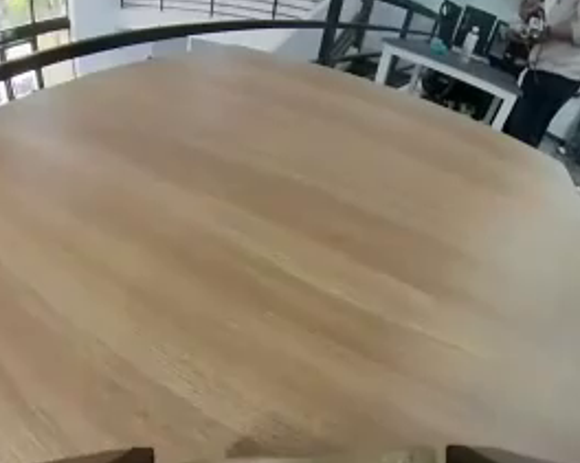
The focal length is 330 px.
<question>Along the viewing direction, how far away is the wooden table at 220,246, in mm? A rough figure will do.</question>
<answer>Approximately 212 mm</answer>
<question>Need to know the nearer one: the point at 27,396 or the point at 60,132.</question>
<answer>The point at 27,396</answer>
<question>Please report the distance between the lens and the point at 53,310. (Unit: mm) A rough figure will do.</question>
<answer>Approximately 154 mm</answer>
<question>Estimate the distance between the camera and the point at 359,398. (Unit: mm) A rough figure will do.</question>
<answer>Approximately 142 mm</answer>
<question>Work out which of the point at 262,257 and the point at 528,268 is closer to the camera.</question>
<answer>The point at 262,257</answer>
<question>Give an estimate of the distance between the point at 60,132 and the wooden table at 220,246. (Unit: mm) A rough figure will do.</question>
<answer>Approximately 254 mm</answer>
